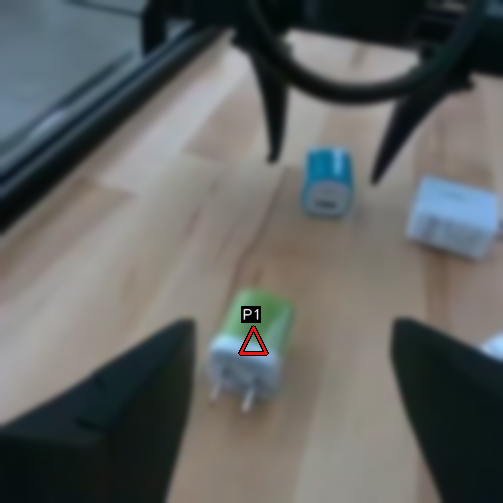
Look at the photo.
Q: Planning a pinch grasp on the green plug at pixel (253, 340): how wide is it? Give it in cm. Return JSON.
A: {"answer_cm": 3}
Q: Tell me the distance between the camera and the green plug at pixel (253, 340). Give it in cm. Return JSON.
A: {"answer_cm": 17}
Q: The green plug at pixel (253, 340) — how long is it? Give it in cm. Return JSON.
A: {"answer_cm": 4}
